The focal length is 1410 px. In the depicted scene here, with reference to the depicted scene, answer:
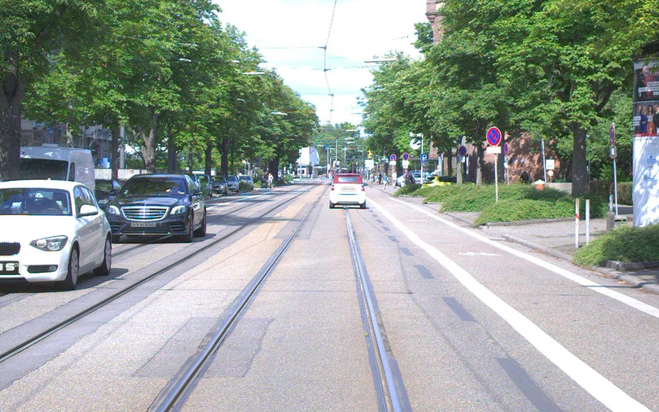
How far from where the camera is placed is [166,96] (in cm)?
6493

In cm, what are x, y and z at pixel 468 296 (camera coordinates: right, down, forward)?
(176, 114, 1793)

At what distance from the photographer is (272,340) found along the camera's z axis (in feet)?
41.9

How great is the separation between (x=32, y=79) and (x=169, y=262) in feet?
53.6

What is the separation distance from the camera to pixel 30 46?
37.7 m

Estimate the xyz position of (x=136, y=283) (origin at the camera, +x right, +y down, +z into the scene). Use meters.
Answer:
(-2.62, 1.05, 19.21)

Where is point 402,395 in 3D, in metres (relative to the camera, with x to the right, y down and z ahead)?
(0.50, 1.29, 9.63)

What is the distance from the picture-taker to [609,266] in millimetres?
23561

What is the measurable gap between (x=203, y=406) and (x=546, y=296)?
9.53 metres

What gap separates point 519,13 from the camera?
44.0 m

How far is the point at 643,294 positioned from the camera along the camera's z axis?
18.9 meters

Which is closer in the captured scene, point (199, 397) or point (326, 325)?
point (199, 397)

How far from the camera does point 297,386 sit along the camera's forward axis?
10024 mm

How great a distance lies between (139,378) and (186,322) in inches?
150

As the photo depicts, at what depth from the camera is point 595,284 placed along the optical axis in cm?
2041

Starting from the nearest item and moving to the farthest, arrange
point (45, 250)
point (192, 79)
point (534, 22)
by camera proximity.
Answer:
point (45, 250) → point (534, 22) → point (192, 79)

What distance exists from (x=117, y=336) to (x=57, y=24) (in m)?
27.2

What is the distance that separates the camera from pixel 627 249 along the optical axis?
938 inches

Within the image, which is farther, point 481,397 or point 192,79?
point 192,79

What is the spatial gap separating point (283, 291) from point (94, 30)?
24353 mm

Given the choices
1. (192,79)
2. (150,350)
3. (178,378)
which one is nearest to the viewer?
(178,378)

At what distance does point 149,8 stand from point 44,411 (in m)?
49.8

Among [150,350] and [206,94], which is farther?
[206,94]
